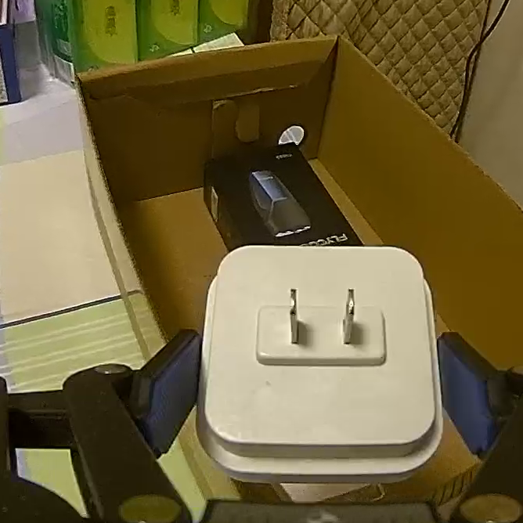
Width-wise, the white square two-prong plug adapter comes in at 2 inches.
